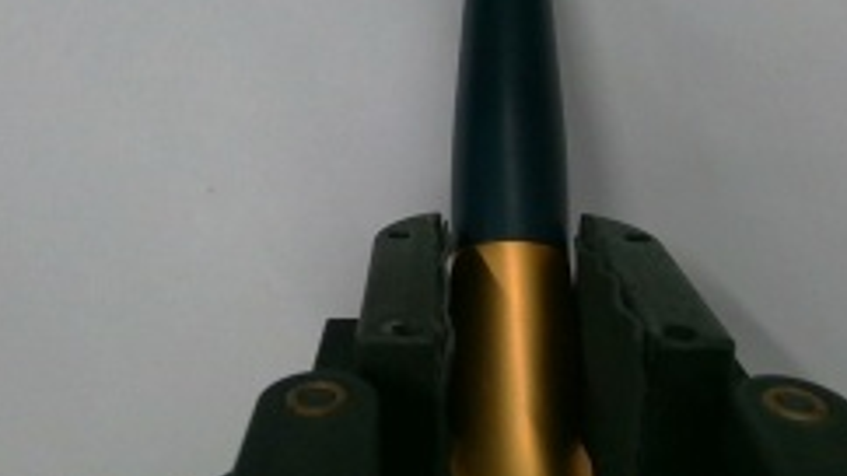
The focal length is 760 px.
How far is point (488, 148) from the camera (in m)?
0.094
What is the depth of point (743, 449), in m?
0.063
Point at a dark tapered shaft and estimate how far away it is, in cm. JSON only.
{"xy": [505, 64], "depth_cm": 9.9}
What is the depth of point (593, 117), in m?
0.131
